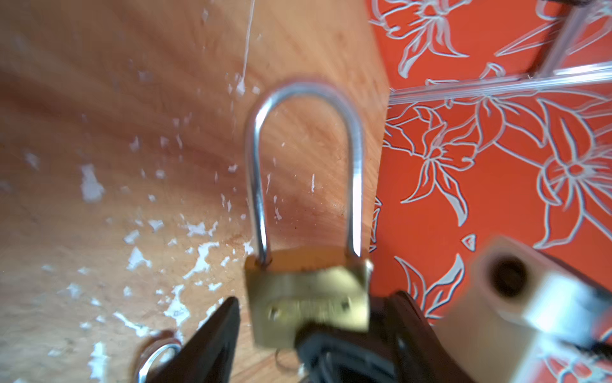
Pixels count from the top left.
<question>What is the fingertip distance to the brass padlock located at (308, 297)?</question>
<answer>4 mm</answer>
